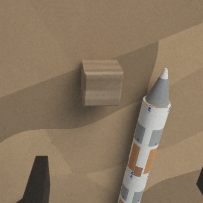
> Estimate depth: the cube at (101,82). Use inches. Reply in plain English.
Relative to the camera, the cube at (101,82) sits at a depth of 4.8 in.
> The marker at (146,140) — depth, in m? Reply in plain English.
The marker at (146,140) has a depth from the camera of 0.152 m.
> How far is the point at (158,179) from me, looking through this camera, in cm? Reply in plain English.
In camera coordinates, the point at (158,179) has a depth of 19.6 cm.
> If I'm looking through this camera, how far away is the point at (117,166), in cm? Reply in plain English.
The point at (117,166) is at a depth of 18.2 cm.
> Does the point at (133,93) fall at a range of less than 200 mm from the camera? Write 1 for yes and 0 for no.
1
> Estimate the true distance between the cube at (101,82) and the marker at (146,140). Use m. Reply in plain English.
A string stretched from the cube at (101,82) to the marker at (146,140) would measure 0.054 m.
